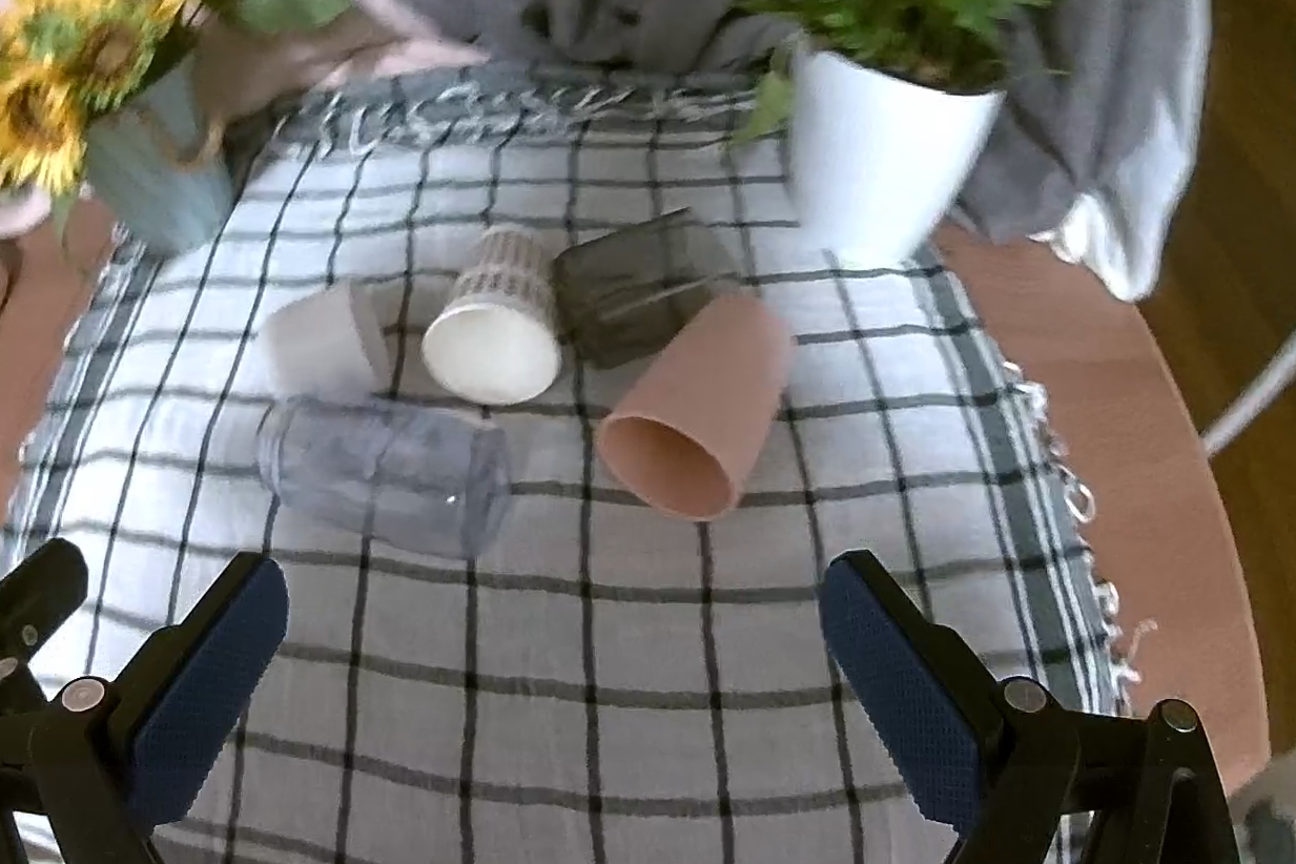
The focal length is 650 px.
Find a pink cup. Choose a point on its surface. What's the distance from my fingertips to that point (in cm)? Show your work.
Where the fingertips would meet: at (557, 548), depth ≈ 12.9 cm
Pink cup: at (685, 394), depth ≈ 29.0 cm
Ahead = object depth - fingertip depth = 29.0 - 12.9 = 16.1 cm
Right of the fingertips ≈ 5.9 cm
Down from the fingertips ≈ -2.5 cm
Straight-line distance = sqrt(ahead^2 + right^2 + down^2) = sqrt(16.1^2 + 5.9^2 + (-2.5)^2) = 17.3 cm
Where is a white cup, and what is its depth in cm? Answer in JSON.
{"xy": [492, 347], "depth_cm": 34.5}
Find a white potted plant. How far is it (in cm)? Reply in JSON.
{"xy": [884, 86], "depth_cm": 29.7}
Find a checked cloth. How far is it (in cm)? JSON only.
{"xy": [592, 755], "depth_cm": 25.7}
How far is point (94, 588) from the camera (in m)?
0.316
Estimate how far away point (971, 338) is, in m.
0.366
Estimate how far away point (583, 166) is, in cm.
50.3
